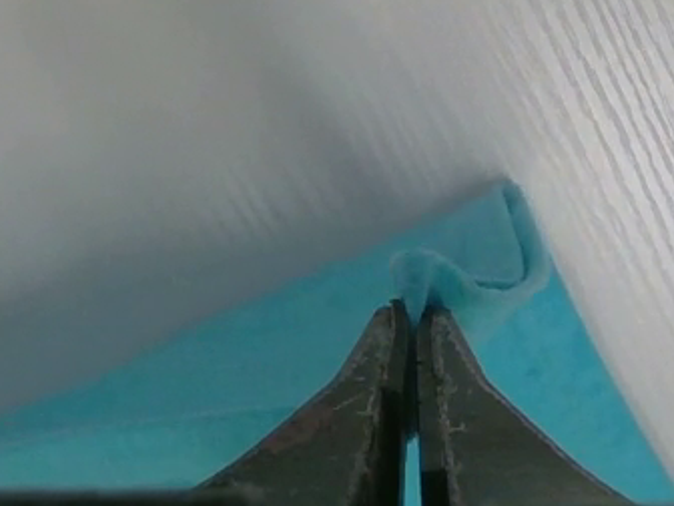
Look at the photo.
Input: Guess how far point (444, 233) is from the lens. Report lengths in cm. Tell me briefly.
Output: 23.0 centimetres from the camera.
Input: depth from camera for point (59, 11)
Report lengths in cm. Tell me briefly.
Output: Roughly 22.8 centimetres from the viewpoint.
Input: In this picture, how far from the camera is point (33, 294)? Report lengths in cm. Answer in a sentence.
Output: Point (33, 294) sits about 24.7 centimetres away.
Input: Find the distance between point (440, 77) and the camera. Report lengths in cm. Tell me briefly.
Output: About 22.1 centimetres from the camera.
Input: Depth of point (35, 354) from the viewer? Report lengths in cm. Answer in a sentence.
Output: It's about 25.1 centimetres away.
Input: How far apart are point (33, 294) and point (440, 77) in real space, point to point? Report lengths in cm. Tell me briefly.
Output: About 12.5 centimetres, straight-line.
